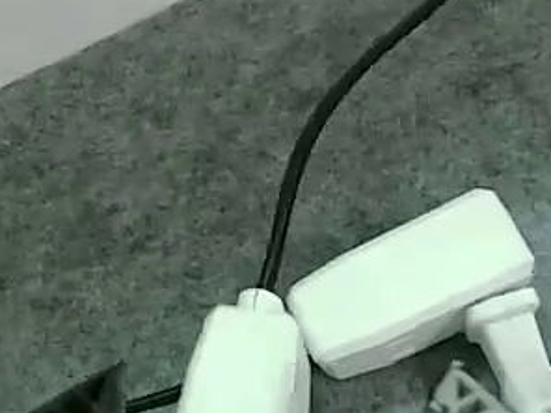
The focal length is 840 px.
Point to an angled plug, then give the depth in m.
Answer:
(410, 283), 0.185 m

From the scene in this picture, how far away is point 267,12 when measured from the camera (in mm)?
253

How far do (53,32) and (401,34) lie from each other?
0.333 ft

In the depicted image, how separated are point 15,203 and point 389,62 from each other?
113mm

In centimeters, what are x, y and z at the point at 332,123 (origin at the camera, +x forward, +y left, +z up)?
(23.2, -1.5, 2.2)

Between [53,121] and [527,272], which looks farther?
[53,121]

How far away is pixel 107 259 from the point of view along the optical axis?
0.226 metres

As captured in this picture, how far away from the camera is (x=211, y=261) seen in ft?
0.721

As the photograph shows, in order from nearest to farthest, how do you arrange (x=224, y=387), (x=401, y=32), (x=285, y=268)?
1. (x=224, y=387)
2. (x=285, y=268)
3. (x=401, y=32)

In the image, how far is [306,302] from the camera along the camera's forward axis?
7.46 inches

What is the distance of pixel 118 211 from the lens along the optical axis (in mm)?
232

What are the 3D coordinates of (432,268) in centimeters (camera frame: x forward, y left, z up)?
(18.5, -3.3, -1.4)

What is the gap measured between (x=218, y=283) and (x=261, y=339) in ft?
0.127

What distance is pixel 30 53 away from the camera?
25.5cm

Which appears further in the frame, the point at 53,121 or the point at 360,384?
the point at 53,121

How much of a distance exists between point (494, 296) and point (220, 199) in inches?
3.06

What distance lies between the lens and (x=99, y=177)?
238 mm

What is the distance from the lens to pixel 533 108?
0.223m
